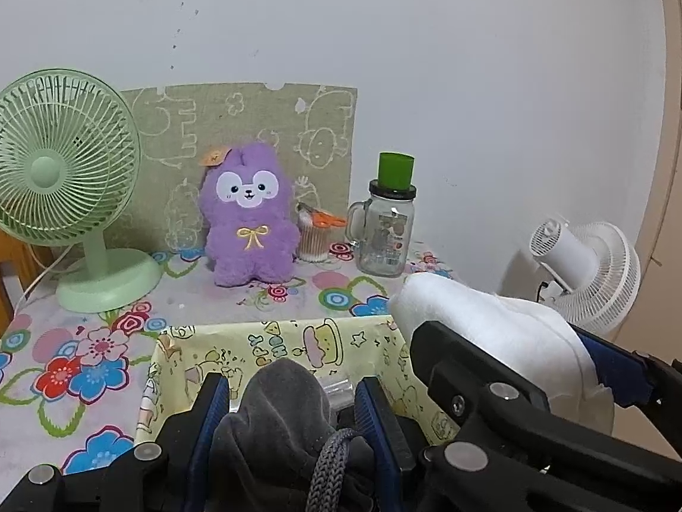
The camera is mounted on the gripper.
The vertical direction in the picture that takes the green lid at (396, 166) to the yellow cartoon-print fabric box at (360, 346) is down.
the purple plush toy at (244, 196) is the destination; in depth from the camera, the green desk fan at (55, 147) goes farther
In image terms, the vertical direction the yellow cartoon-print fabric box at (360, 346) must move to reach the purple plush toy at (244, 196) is up.
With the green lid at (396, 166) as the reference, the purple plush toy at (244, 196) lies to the left in the picture.
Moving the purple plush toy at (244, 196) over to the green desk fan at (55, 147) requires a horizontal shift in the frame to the left.
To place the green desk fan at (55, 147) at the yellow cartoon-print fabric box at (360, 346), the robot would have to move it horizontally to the right in the image.
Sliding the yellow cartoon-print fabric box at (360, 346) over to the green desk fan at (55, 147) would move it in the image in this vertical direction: up.
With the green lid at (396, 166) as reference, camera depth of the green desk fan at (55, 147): closer.
